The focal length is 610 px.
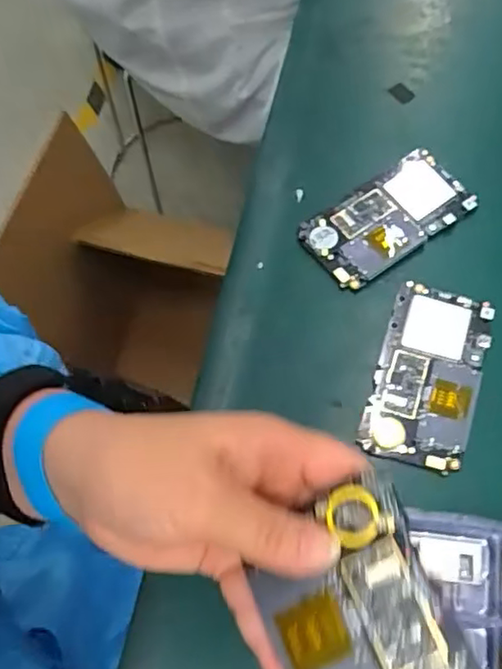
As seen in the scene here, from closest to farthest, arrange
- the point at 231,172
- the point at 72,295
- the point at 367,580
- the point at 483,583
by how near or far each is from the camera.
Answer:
1. the point at 367,580
2. the point at 483,583
3. the point at 72,295
4. the point at 231,172

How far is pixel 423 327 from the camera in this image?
0.408 m

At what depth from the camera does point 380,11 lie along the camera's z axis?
22.38 inches

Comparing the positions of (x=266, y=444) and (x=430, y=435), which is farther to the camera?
(x=430, y=435)

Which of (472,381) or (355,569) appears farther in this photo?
(472,381)

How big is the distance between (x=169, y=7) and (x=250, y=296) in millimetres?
507

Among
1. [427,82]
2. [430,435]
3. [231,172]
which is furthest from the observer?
[231,172]

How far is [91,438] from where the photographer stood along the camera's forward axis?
0.784ft

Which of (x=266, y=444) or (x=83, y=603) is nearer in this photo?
(x=266, y=444)

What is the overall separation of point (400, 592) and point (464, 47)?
0.488 metres

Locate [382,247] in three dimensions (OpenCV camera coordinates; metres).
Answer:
(0.094, -0.061, 0.441)

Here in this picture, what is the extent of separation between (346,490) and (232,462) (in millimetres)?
45

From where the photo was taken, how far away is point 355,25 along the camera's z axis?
563mm

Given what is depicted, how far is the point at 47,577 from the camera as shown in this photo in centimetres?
45.2

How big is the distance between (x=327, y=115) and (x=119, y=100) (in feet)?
3.481

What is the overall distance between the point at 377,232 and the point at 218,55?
1.509ft

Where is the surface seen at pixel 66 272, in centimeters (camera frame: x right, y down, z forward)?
(-22.7, -7.4, 80.8)

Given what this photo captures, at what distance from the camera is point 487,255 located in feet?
1.429

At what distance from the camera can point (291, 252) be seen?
1.476 ft

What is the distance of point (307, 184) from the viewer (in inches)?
18.95

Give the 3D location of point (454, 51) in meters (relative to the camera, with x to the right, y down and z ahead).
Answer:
(0.175, -0.241, 0.540)

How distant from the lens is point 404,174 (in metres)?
0.469

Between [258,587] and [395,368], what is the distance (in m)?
0.206
